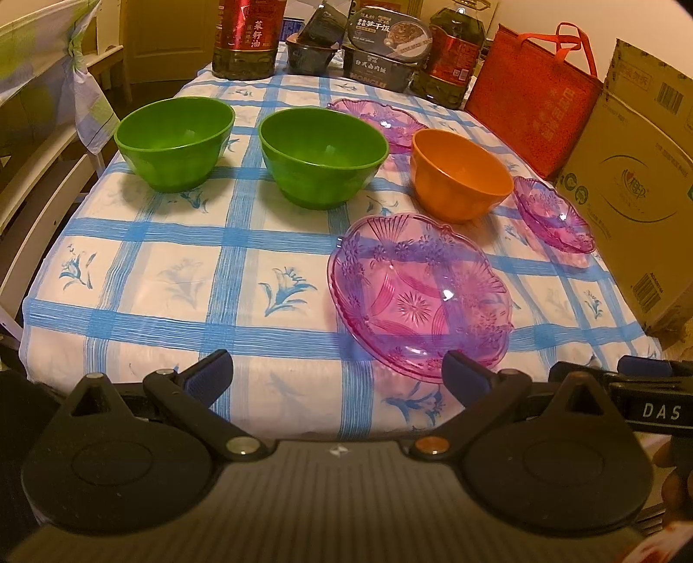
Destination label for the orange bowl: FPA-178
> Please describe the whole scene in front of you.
A table with a checked cloth holds two green bowls, an orange bowl and several clear pinkish-purple patterned dishes. Bottles and packaged food containers stand at the back, with a red bag and cardboard boxes on the right. Your black gripper reaches in from the bottom of the view.
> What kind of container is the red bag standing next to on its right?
The red bag is next to a cardboard box.
> Estimate how far from the lens pixel x=327, y=168 is. (in mm) Roughly is fine.
293
> Measured from the camera, is the blue-checked cloth at x=173, y=277 farther than the red bag at x=533, y=113? Answer yes or no.
no
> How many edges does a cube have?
A cube has twelve edges.
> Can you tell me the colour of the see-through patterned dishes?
Pinkish purple
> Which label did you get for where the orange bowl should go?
FPA-178
